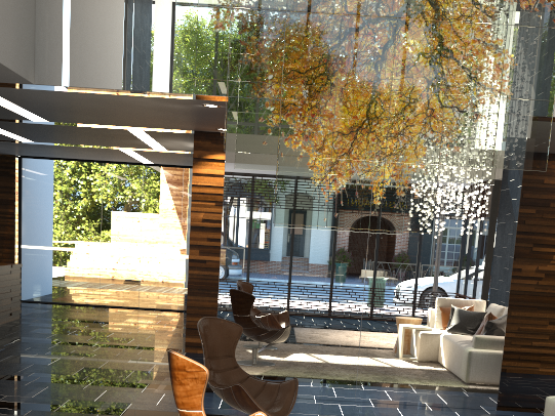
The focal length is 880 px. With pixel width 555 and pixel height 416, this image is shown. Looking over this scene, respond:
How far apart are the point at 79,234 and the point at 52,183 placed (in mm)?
1074

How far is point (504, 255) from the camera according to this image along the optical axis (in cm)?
860

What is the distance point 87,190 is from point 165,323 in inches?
154

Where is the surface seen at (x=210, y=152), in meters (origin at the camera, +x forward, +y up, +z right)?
(11.58, 0.67, -0.84)

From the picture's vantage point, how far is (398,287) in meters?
8.60

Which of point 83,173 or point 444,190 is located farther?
point 83,173

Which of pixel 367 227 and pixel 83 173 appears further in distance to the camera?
pixel 83 173

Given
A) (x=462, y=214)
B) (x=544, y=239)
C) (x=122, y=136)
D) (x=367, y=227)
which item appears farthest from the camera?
(x=122, y=136)

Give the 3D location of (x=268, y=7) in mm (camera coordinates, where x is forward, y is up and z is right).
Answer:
(7759, 1577, -77)

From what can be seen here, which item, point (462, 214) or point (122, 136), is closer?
point (462, 214)

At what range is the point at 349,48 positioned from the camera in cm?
775

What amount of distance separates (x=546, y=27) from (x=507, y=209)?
169 centimetres

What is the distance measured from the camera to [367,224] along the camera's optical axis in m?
7.69

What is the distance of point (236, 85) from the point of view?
7736 millimetres

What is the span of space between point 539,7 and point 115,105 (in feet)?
14.1

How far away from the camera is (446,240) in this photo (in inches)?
339

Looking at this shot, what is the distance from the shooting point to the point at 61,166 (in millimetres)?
17775

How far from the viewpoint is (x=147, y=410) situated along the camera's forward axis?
750 cm

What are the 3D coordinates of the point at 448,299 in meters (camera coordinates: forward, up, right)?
(8.59, -0.88, 1.66)

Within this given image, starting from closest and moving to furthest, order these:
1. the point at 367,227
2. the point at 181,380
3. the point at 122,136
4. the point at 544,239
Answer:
the point at 181,380, the point at 367,227, the point at 544,239, the point at 122,136

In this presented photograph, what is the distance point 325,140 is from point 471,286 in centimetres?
214

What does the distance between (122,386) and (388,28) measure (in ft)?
13.4

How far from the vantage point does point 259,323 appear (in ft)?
28.2
